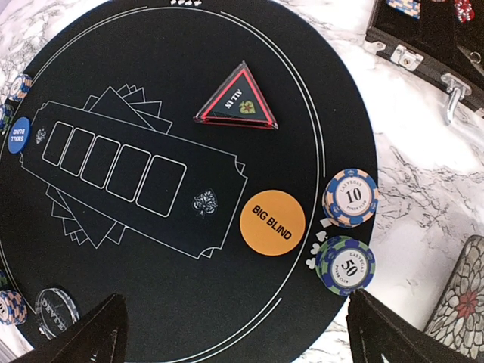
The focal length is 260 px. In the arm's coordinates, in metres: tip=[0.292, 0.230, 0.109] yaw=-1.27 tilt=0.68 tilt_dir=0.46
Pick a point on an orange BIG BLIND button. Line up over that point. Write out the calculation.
Orange BIG BLIND button: at (273, 219)
Going straight down, the gripper lands at: (254, 275)
Error right in the image ≈ 0.015 m
Error up in the image ≈ 0.042 m
Image right, in the arm's axes = (cos(yaw), sin(yaw)) = (cos(-1.27), sin(-1.27)) = (0.296, -0.955)
Image up, in the arm's axes = (-sin(yaw), cos(yaw)) = (0.955, 0.296)
Move = error right × image right + error up × image up = 0.015 × (0.296, -0.955) + 0.042 × (0.955, 0.296) = (0.045, -0.002) m
New position = tip + move = (0.292, 0.230) + (0.045, -0.002) = (0.337, 0.228) m
Distance to move = √(0.045² + (-0.002)²) = 0.045 m
Lined up before moving (within 0.02 m)? 0.045 ≥ 0.02, so no
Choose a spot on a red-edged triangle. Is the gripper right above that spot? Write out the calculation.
Red-edged triangle: at (237, 103)
Going straight down, the gripper lands at: (254, 275)
Error right in the image ≈ -0.009 m
Error up in the image ≈ 0.137 m
Image right, in the arm's axes = (cos(yaw), sin(yaw)) = (cos(-1.27), sin(-1.27)) = (0.296, -0.955)
Image up, in the arm's axes = (-sin(yaw), cos(yaw)) = (0.955, 0.296)
Move = error right × image right + error up × image up = -0.009 × (0.296, -0.955) + 0.137 × (0.955, 0.296) = (0.128, 0.049) m
New position = tip + move = (0.292, 0.230) + (0.128, 0.049) = (0.420, 0.279) m
Distance to move = √(0.128² + 0.049²) = 0.137 m
Lined up (within 0.02 m)? 0.137 ≥ 0.02, so no
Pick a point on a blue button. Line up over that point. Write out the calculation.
Blue button: at (19, 134)
Going straight down, the gripper lands at: (254, 275)
Error right in the image ≈ -0.287 m
Error up in the image ≈ 0.142 m
Image right, in the arm's axes = (cos(yaw), sin(yaw)) = (cos(-1.27), sin(-1.27)) = (0.296, -0.955)
Image up, in the arm's axes = (-sin(yaw), cos(yaw)) = (0.955, 0.296)
Move = error right × image right + error up × image up = -0.287 × (0.296, -0.955) + 0.142 × (0.955, 0.296) = (0.051, 0.316) m
New position = tip + move = (0.292, 0.230) + (0.051, 0.316) = (0.343, 0.546) m
Distance to move = √(0.051² + 0.316²) = 0.320 m
Lined up before moving (within 0.02 m)? 0.320 ≥ 0.02, so no
